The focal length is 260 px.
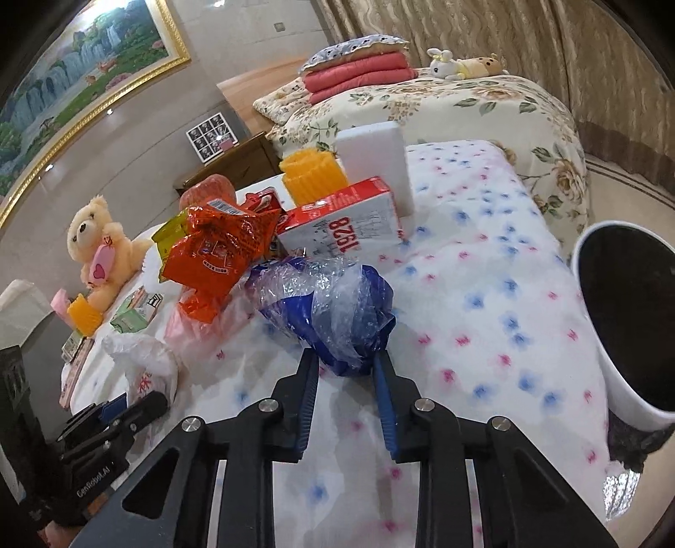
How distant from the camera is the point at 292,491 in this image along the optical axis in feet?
0.320

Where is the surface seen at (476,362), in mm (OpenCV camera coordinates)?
(68, 37, 116)

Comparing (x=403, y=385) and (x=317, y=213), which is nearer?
(x=403, y=385)

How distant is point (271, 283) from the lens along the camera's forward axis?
137 millimetres

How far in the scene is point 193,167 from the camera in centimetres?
129.0

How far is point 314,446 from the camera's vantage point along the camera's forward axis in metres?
0.113

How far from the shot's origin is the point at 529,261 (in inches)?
5.42

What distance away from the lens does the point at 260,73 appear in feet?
4.017

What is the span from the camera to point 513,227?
0.164 m

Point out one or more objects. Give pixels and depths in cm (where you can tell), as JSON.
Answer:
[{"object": "red-and-white carton", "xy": [350, 224], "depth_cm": 17.8}, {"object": "bin", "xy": [625, 321]}, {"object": "white foam block", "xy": [376, 160], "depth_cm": 17.6}, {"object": "blue wrapper", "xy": [333, 312], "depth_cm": 10.9}]

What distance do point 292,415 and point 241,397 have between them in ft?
0.302

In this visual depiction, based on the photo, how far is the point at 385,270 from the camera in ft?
0.575

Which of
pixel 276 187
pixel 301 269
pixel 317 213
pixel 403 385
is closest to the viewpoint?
pixel 403 385

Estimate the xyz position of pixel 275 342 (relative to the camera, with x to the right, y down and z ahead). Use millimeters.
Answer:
(-45, 35, 168)

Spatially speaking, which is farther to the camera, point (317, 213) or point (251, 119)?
point (251, 119)

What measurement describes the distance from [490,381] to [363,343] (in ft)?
0.218

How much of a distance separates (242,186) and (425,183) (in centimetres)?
123.6

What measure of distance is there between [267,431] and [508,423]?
0.246ft
